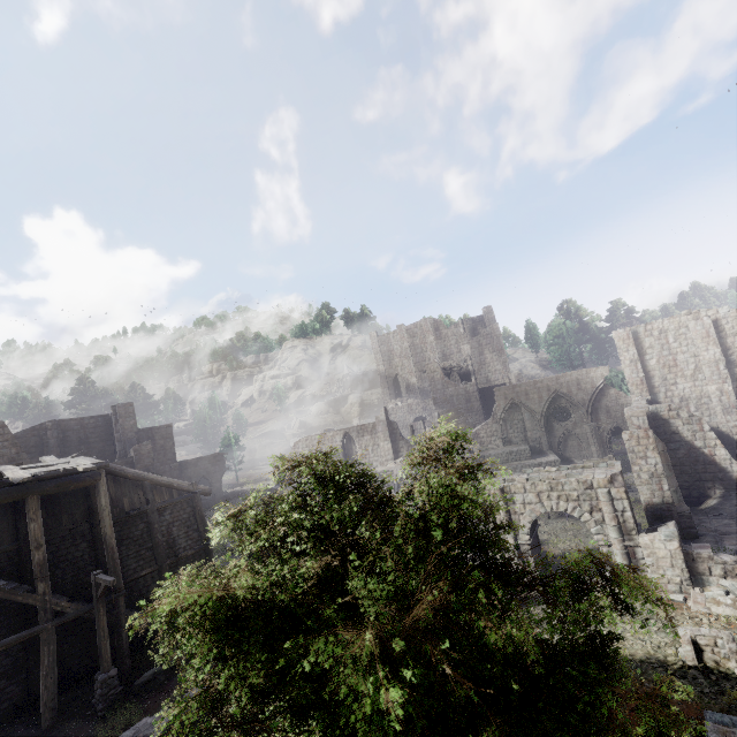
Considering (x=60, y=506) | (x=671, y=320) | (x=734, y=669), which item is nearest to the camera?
(x=734, y=669)

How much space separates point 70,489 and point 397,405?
4547 cm

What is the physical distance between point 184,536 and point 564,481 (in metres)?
19.7

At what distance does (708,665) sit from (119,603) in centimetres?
2110

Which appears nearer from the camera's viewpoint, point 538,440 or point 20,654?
point 20,654

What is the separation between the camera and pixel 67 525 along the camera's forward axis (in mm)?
16453

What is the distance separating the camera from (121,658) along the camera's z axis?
1498 cm

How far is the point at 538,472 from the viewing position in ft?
63.6

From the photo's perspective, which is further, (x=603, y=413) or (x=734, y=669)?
(x=603, y=413)

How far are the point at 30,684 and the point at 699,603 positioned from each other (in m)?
25.7

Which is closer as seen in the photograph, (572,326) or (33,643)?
(33,643)

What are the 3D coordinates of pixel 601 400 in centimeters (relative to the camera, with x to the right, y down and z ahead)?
(2104, 286, 3325)

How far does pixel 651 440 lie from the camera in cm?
1870

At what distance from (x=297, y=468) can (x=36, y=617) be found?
15699mm

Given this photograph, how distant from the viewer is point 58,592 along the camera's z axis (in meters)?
15.7

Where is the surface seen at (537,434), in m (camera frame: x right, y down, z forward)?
(16.51, 6.48, 36.06)

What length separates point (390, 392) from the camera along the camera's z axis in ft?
203

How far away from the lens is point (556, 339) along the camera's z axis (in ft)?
225

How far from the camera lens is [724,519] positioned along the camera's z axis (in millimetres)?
19219

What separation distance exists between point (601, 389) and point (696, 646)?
2533 centimetres

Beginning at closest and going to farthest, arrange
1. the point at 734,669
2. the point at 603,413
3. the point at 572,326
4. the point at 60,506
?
1. the point at 734,669
2. the point at 60,506
3. the point at 603,413
4. the point at 572,326

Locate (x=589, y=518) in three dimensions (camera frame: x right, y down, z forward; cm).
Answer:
(986, 672, 1647)

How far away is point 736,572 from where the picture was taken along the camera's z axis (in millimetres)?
13758
